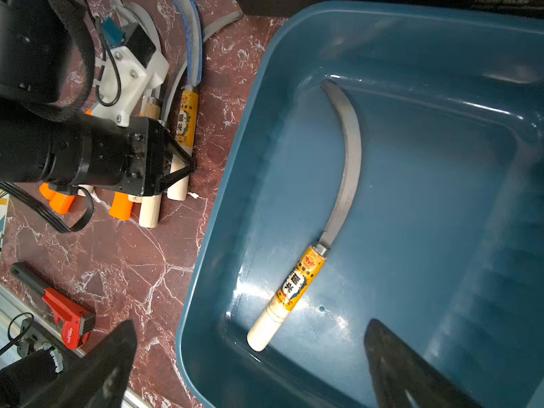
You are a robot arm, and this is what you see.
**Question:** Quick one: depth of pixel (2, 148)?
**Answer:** 11.9 cm

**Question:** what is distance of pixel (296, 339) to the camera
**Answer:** 26.5 cm

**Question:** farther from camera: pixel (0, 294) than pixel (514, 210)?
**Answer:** yes

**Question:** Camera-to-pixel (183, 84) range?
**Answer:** 29.8 cm

